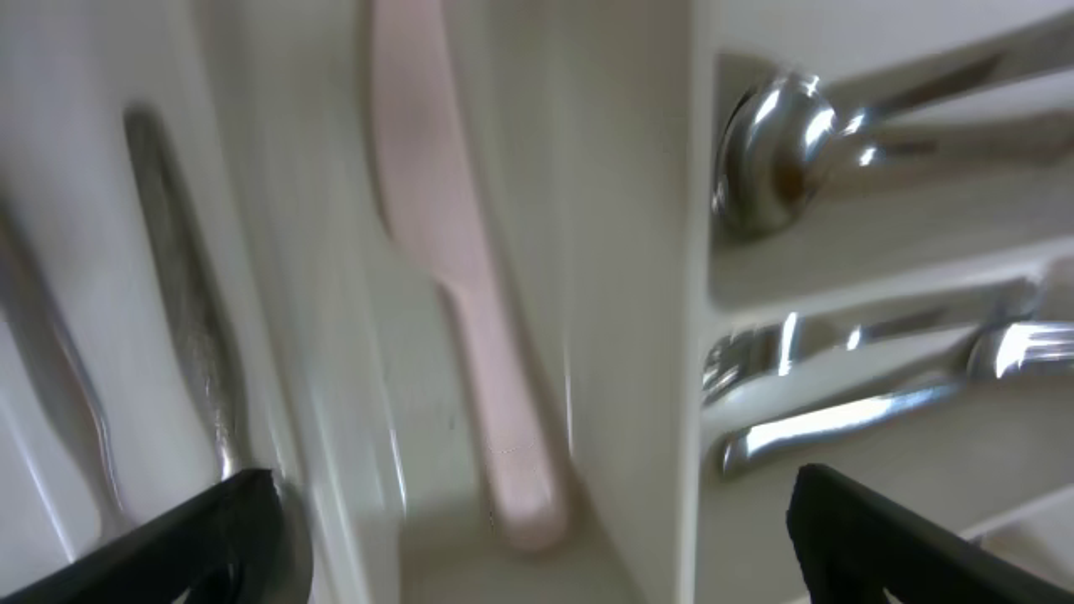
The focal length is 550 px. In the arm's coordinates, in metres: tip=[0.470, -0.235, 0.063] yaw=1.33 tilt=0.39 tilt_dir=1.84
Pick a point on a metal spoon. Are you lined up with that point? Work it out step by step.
Metal spoon: pixel (799, 124)
Spot straight below the gripper: (460, 367)
Error right in the picture ~ 0.094 m
Error up in the picture ~ 0.066 m
Picture right, in the arm's axes = (cos(yaw), sin(yaw)) = (cos(1.33), sin(1.33)) = (0.238, 0.971)
Picture up, in the arm's axes = (-sin(yaw), cos(yaw)) = (-0.971, 0.238)
Move = error right * picture right + error up * picture up = 0.094 * (0.238, 0.971) + 0.066 * (-0.971, 0.238) = (-0.042, 0.107) m
Target = tip + move = (0.470, -0.235) + (-0.042, 0.107) = (0.428, -0.128) m
Length of the move = sqrt((-0.042)**2 + 0.107**2) = 0.115 m
Lined up (within 0.02 m)? 0.115 >= 0.02, so no
